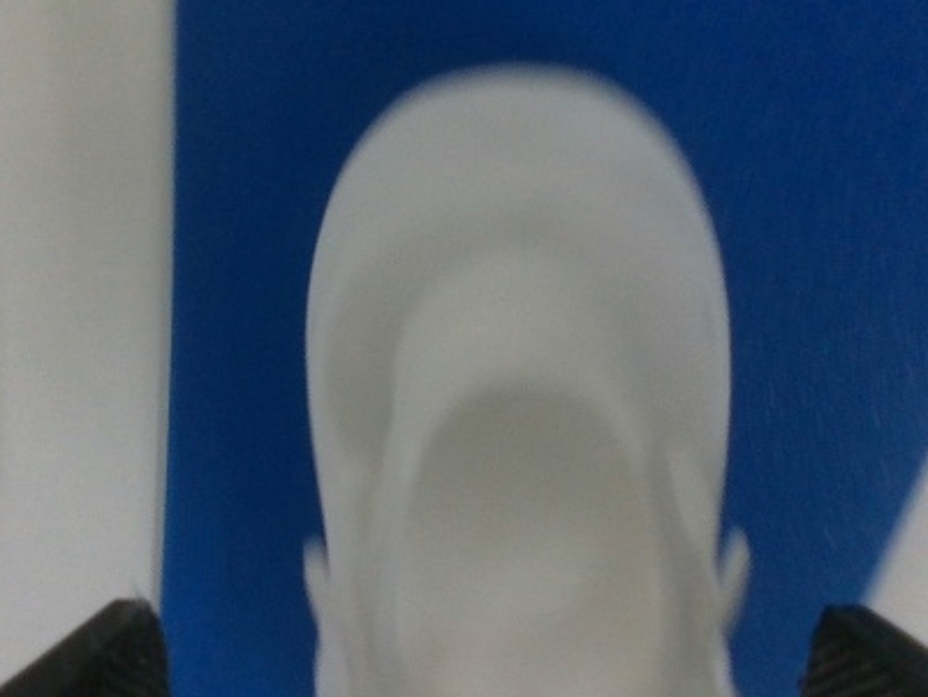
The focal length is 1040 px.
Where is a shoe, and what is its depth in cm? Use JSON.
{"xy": [519, 339], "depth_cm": 13.2}
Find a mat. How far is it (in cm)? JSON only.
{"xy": [239, 267], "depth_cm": 13.1}
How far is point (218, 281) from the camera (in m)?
0.132
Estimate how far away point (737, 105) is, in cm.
12.0
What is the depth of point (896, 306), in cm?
12.8
